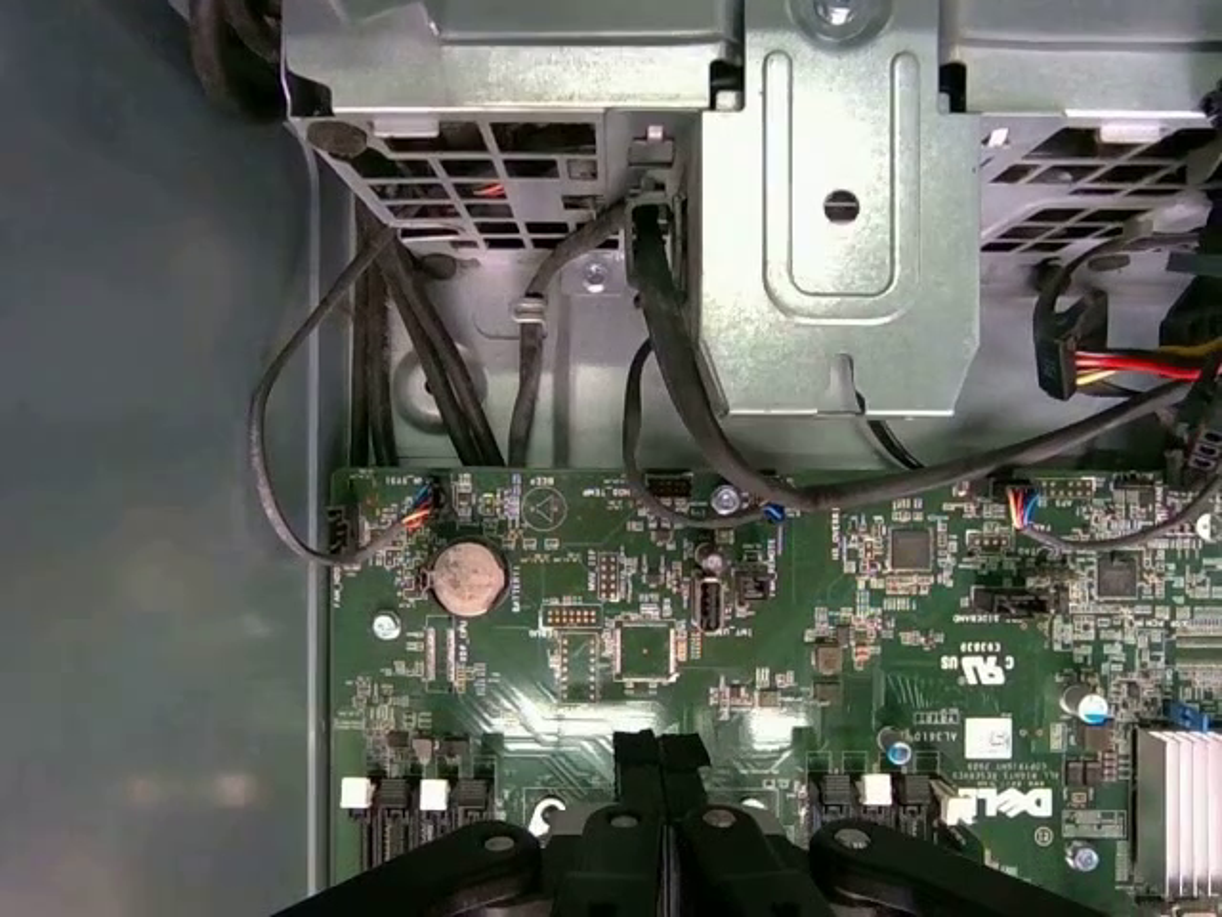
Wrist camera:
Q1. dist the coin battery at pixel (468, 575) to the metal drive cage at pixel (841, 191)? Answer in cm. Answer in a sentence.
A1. The distance from the coin battery at pixel (468, 575) to the metal drive cage at pixel (841, 191) is 13.3 centimeters.

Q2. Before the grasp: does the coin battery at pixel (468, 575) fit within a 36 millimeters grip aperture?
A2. yep

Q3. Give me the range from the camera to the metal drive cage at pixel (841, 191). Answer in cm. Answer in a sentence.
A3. Relative to the camera, the metal drive cage at pixel (841, 191) sits at a depth of 12.9 centimeters.

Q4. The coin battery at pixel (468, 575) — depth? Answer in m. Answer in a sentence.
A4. In camera coordinates, the coin battery at pixel (468, 575) has a depth of 0.204 meters.

